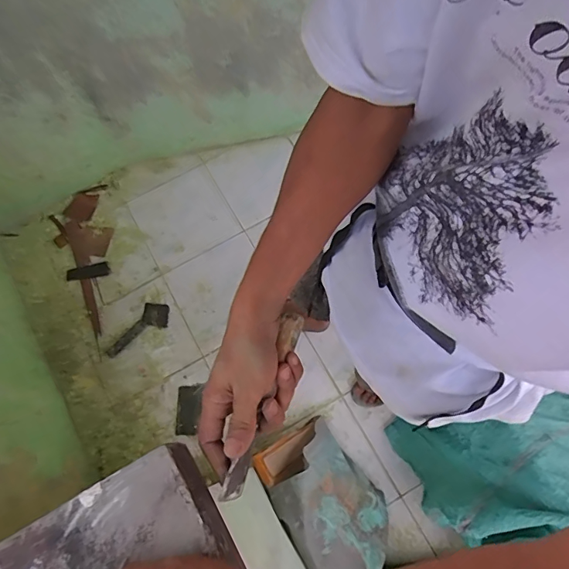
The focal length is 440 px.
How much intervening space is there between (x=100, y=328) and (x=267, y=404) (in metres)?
1.106

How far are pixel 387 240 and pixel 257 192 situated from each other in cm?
111.3

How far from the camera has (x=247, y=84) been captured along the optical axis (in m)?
1.215

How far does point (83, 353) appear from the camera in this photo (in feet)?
4.372

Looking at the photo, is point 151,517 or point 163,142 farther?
point 163,142

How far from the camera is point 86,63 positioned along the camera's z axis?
43.20 inches

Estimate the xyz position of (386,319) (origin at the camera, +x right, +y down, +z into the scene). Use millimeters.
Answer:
(114, 39, 491)

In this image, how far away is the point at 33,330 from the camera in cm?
134.3

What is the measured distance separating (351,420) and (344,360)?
0.552ft

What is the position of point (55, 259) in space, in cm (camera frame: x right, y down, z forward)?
(-75.6, -8.3, 144.9)

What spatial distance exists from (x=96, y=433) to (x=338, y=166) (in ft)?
3.911

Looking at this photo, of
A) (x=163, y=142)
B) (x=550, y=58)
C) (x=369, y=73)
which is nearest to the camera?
(x=550, y=58)

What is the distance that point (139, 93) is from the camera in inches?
51.51

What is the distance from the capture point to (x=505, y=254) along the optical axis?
0.918 ft

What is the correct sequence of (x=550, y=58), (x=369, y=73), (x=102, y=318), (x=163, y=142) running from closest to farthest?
(x=550, y=58), (x=369, y=73), (x=102, y=318), (x=163, y=142)

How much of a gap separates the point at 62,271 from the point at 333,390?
37.84 inches

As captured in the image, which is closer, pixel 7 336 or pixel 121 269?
pixel 7 336

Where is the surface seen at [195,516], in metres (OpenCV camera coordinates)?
(-0.073, 0.188, 0.357)

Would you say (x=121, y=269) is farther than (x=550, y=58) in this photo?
Yes

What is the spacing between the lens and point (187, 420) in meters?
1.257

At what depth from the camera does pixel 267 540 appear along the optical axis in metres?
0.924

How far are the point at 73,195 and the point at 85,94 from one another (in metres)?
0.403

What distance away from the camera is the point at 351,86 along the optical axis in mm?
351
